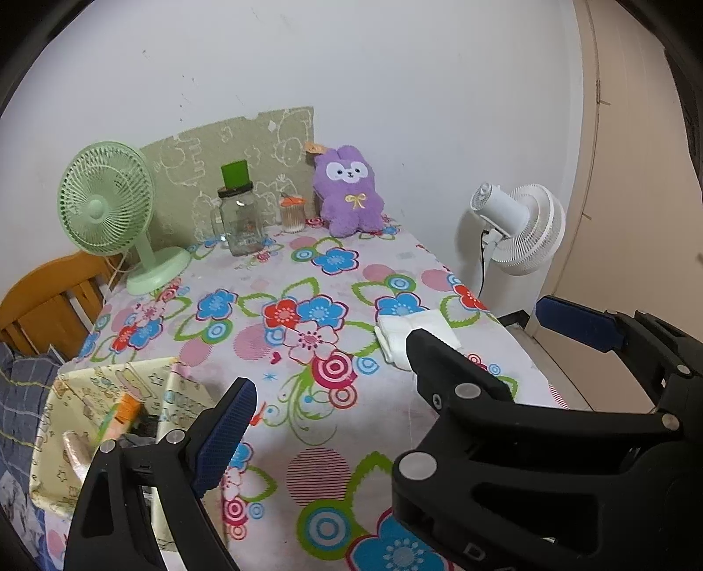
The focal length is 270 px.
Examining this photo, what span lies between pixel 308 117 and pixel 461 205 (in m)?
0.527

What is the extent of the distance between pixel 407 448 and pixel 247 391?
179mm

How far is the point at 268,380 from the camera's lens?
28.5cm

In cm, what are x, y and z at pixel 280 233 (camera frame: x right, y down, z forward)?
(-16.9, -16.6, 58.6)

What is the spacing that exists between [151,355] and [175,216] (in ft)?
1.290

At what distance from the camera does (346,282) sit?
0.425m

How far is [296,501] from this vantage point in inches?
7.26

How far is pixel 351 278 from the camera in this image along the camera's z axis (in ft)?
1.417

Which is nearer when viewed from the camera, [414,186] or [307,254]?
[307,254]

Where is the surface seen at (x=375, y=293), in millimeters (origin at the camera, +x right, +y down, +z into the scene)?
(31, -20, 400)

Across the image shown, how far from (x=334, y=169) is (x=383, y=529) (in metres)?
0.599

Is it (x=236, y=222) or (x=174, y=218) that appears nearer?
(x=236, y=222)

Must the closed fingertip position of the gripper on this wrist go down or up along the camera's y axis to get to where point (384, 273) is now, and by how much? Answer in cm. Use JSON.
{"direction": "up", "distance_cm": 8.9}

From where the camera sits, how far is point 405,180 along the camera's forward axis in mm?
667

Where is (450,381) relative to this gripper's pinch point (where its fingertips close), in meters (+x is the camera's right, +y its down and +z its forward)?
(0.031, -0.011, -0.051)

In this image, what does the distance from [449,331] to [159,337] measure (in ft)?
1.366

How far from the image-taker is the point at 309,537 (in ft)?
0.520

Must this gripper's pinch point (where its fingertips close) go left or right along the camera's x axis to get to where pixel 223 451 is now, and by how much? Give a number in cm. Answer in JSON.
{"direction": "left", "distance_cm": 4.6}

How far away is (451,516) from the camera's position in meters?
0.036

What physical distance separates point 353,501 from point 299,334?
21.1cm

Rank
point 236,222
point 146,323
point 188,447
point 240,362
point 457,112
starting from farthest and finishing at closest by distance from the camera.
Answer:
point 457,112 → point 236,222 → point 146,323 → point 240,362 → point 188,447

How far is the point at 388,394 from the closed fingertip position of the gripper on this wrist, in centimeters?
15.4

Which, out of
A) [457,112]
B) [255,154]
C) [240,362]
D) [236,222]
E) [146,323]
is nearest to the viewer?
[240,362]

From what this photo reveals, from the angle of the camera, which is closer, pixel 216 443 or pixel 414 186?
pixel 216 443

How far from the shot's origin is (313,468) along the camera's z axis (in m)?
0.210

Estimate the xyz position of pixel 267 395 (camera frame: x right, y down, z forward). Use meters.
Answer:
(-0.094, 0.095, 0.271)

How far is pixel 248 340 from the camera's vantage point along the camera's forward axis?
33.4 cm
